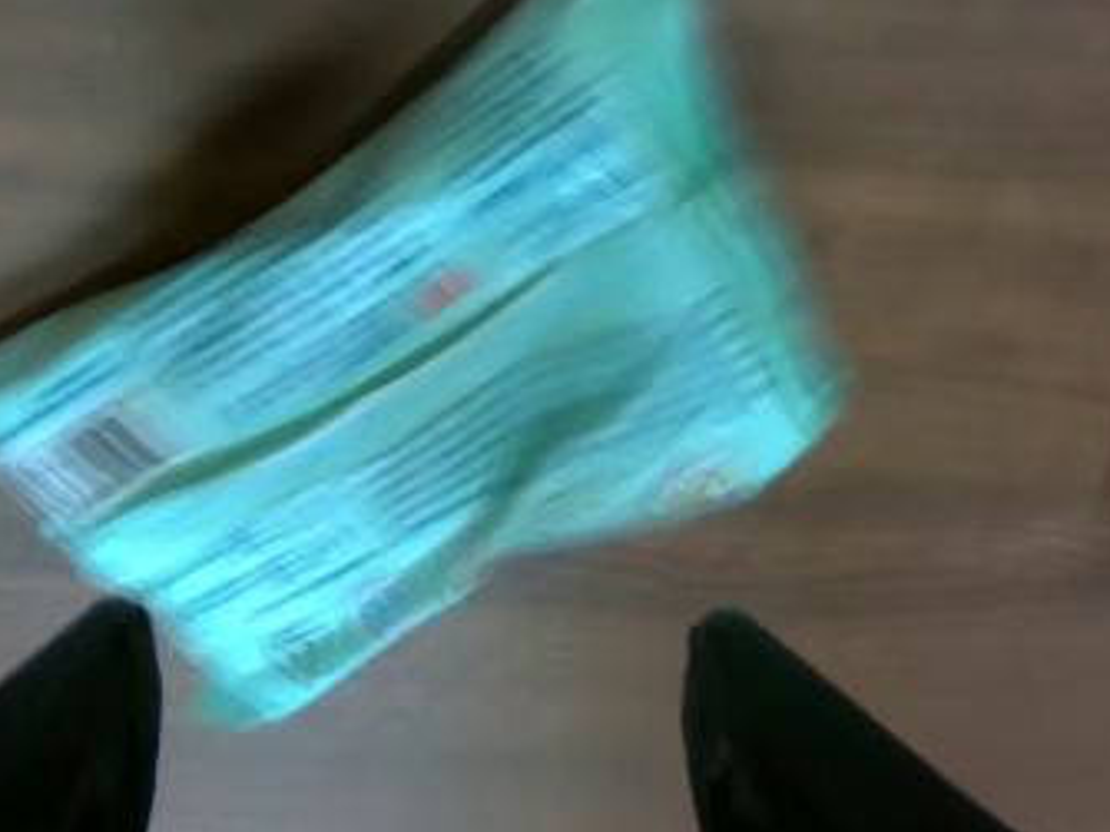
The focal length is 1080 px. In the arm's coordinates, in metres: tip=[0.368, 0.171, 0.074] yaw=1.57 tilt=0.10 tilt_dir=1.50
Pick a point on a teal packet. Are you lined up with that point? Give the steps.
Teal packet: pixel (488, 366)
Where the gripper would land: (387, 322)
Offset right in the image ≈ 0.015 m
Offset up in the image ≈ -0.008 m
Image right, in the arm's axes = (cos(yaw), sin(yaw)) = (cos(1.57), sin(1.57)) = (0.001, 1.000)
Image up, in the arm's axes = (-sin(yaw), cos(yaw)) = (-1.000, 0.001)
Move = offset right * image right + offset up * image up = 0.015 * (0.001, 1.000) + (-0.008) * (-1.000, 0.001) = (0.008, 0.015) m
Target = tip + move = (0.368, 0.171) + (0.008, 0.015) = (0.376, 0.186) m
Distance to move = sqrt(0.008^2 + 0.015^2) = 0.017 m
Lined up (within 0.02 m)? 0.017 < 0.02, so yes
